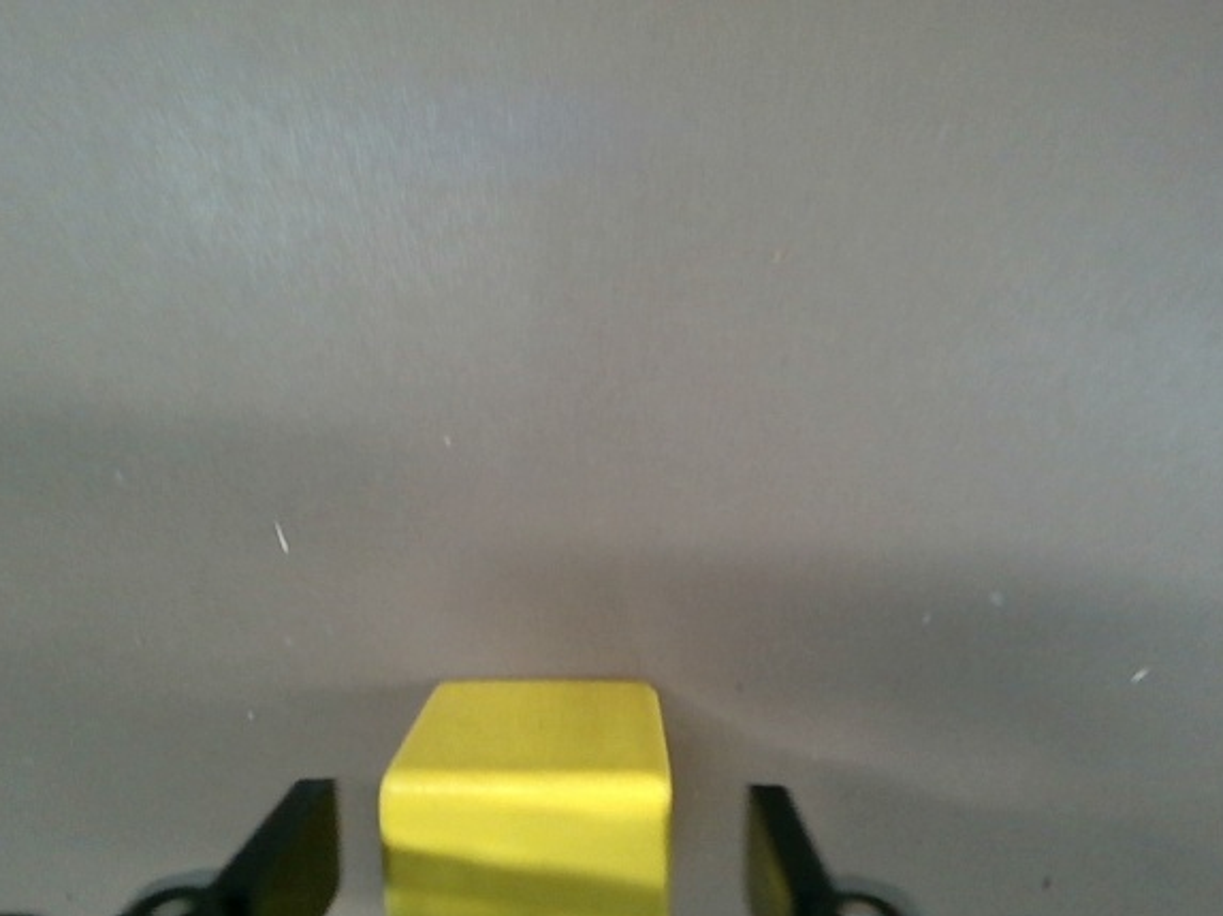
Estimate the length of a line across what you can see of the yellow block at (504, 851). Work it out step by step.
Physical span ≈ 4.8 cm
Edges: (383, 851), (671, 851)
Span in pixels = 671 - 383 = 288 px
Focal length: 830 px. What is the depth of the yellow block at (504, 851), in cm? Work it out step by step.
Distance = focal length × physical span / span in pixels = 830 × 4.8 / 288 = 13.8 cm
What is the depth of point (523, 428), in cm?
18.1
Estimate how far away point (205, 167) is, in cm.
17.6
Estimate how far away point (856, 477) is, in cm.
18.0
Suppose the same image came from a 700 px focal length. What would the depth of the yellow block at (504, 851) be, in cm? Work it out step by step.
Distance = focal length × physical span / span in pixels = 700 × 4.8 / 288 = 11.7 cm
